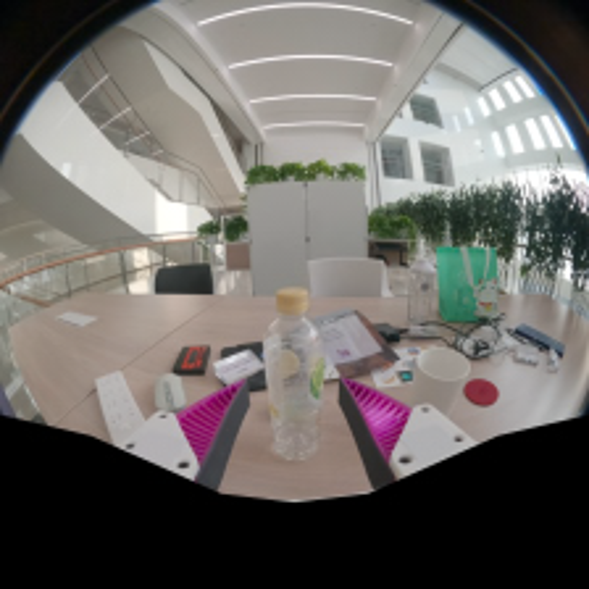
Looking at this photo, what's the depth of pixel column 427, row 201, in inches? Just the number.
149.2
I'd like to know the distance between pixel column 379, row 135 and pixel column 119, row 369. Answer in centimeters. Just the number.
880.1
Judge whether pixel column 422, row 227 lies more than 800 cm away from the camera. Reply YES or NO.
NO.
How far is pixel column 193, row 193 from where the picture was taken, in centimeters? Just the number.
510.6
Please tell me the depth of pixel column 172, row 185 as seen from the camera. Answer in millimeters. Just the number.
4320
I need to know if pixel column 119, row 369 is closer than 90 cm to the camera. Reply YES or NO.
YES.
